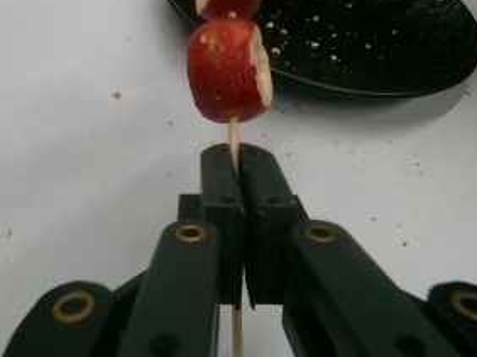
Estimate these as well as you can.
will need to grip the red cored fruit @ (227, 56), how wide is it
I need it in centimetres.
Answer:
roughly 2.0 centimeters
